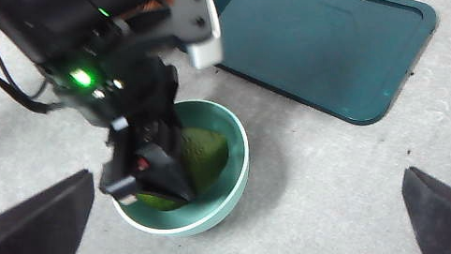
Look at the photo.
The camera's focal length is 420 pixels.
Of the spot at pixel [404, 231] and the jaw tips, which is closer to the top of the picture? the jaw tips
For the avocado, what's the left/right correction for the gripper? 0.036m to the left
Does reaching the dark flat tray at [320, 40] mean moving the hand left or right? right
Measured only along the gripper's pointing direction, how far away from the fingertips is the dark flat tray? about 0.340m
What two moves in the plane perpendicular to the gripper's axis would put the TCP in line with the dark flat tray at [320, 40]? 0.079m to the right, then 0.054m down
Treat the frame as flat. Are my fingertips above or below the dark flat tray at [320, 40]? below
